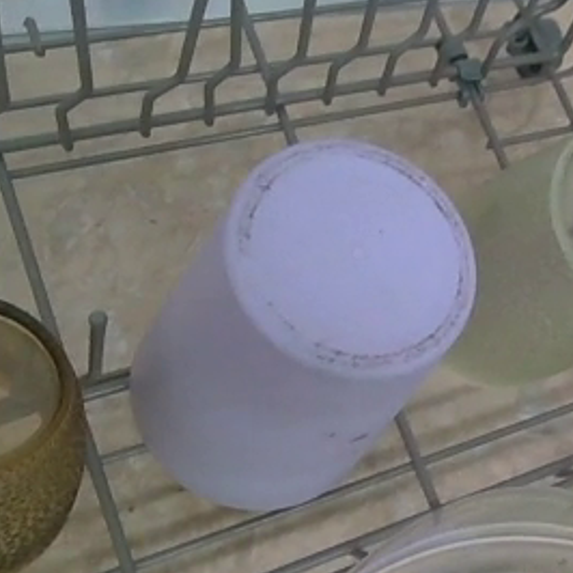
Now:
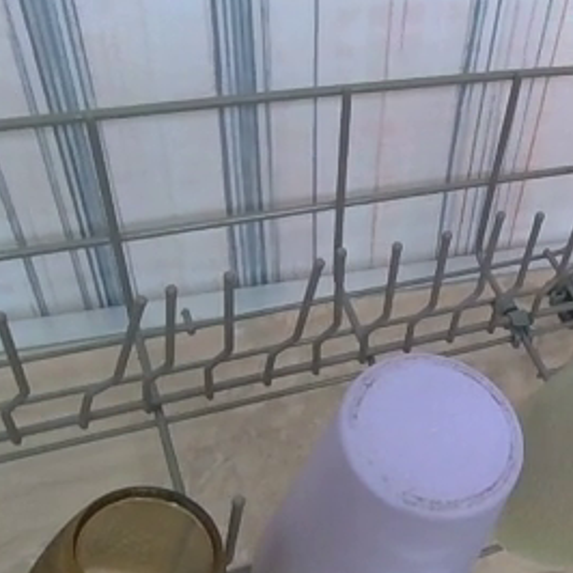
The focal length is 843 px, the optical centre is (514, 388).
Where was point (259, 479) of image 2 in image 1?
[140, 253]
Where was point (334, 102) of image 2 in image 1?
out of view
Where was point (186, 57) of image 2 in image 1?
out of view
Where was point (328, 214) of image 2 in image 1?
out of view
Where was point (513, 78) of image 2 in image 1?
out of view
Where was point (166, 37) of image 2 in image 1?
out of view
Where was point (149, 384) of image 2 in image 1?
out of view
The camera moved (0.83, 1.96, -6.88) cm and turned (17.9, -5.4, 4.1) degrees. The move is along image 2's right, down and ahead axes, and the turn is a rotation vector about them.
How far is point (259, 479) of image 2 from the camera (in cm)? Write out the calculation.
Same point in image 1: (140, 253)
Lens distortion: small
With the camera's turn undone = (140, 253) rotated by (-17.9, 5.4, -4.1) degrees = (232, 542)
Parallax in y = 542 − 479 = 63 px
Pixels from centre = 542 − 388 = 154 px
Depth = (focal length × move down − pixels from centre × move ahead) / parallax = (843 × 1.96 − 154 × (-6.88)) / 63 = (1652.28 − (-1059.52)) / 63 = 2711.8 / 63 = 43.0 cm
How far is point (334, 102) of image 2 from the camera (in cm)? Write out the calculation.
Same point in image 1: out of view, so can't triangulate
Depth ≈ 46.5 cm
